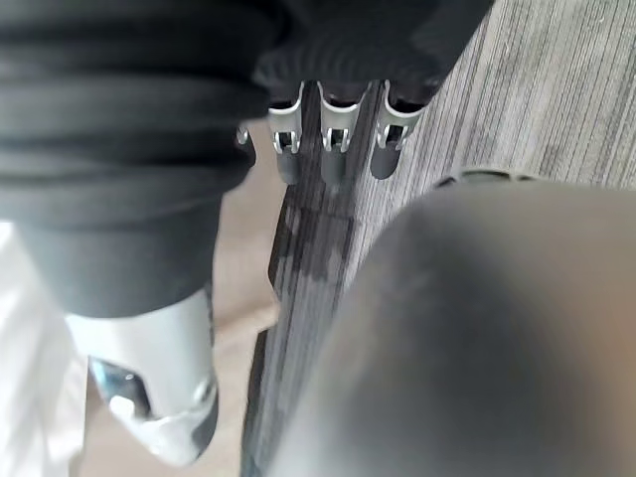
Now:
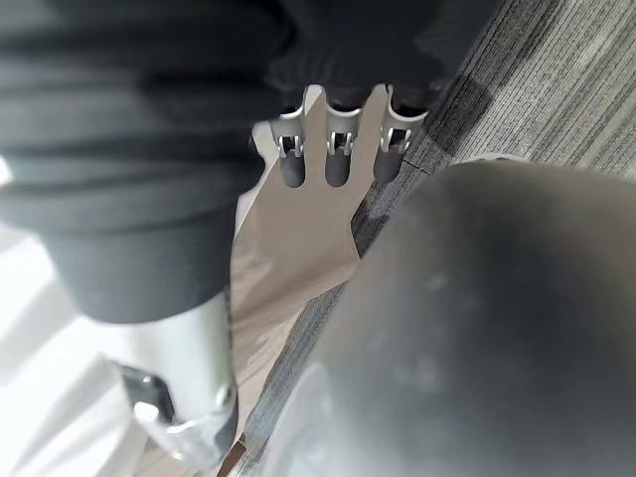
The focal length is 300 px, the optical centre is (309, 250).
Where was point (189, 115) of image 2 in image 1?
on the gripper
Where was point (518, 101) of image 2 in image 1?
hidden
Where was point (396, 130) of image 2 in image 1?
on the gripper
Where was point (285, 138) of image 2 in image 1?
on the gripper
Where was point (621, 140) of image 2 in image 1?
[479, 133]
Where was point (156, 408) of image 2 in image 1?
on the gripper
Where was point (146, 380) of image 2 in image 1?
on the gripper
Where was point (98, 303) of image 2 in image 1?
on the gripper
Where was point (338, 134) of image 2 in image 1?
on the gripper
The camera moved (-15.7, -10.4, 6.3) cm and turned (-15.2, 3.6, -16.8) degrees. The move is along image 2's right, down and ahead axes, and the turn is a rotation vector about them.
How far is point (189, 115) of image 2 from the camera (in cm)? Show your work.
Match in image 1: it moves with the camera, so can't triangulate
Depth ≈ 4.9 cm
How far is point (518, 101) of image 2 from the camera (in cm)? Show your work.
Match in image 1: hidden, so can't triangulate
Depth ≈ 56.0 cm
